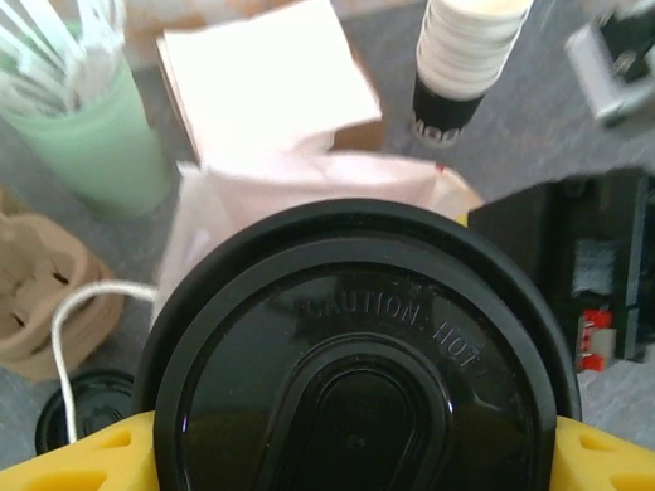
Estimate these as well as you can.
> At what distance from the camera does point (406, 24) appear, in cm? Digits only.
67.1
> What is the depth value of the takeout coffee seen at (354, 389), in cm? Digits only.
8.5
> Is point (486, 248) nearer the camera than point (514, 256), or is it the reverse?
point (486, 248)
> For this image, determine the depth of point (377, 122). Answer in cm. Digits only.
52.9
